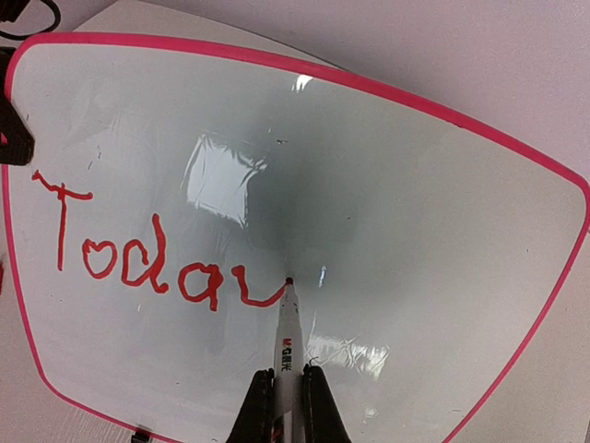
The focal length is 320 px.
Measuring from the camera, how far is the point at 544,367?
12.15 inches

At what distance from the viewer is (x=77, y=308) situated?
0.560 ft

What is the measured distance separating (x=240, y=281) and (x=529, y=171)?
16.3cm

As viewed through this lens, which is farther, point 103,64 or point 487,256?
point 487,256

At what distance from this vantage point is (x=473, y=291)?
0.511ft

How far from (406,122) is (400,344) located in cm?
12.2

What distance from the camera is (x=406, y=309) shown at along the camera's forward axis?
160mm

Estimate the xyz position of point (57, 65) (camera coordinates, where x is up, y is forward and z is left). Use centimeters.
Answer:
(8.1, 12.1, 12.1)

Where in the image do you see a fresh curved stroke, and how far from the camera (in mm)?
(260, 303), 161 mm

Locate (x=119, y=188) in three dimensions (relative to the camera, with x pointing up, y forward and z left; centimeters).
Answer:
(1.7, 14.4, 8.6)

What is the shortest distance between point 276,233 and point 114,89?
106 mm

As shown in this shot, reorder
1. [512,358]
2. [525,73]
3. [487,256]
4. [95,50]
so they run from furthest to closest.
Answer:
[525,73]
[512,358]
[487,256]
[95,50]

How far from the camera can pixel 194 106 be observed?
5.09 inches

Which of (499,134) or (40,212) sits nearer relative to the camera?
(499,134)

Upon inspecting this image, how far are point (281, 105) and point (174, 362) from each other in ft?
0.53

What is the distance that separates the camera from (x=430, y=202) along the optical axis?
0.459 ft

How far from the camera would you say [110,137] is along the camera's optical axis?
13.5 centimetres

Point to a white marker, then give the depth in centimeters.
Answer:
[288,332], 11.0 centimeters

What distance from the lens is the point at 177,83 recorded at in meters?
0.13
